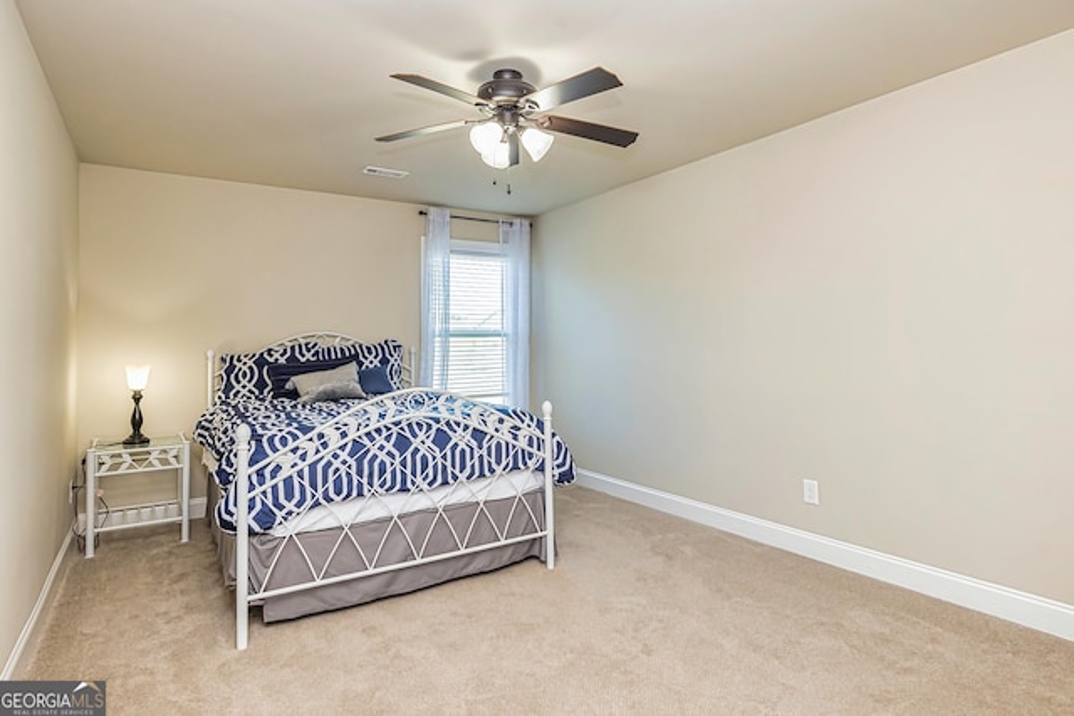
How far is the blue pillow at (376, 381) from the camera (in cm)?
453.1
